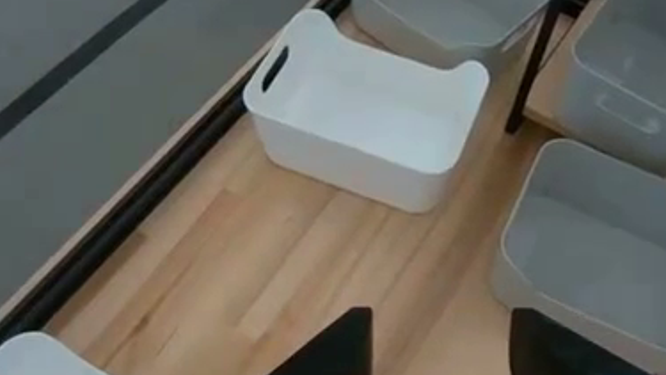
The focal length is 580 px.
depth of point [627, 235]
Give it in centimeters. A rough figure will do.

52 cm

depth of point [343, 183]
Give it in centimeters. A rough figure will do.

54 cm

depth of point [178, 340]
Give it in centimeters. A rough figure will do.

48 cm

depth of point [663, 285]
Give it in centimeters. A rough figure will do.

49 cm

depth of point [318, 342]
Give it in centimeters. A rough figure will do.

9 cm

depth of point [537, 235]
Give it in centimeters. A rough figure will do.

52 cm

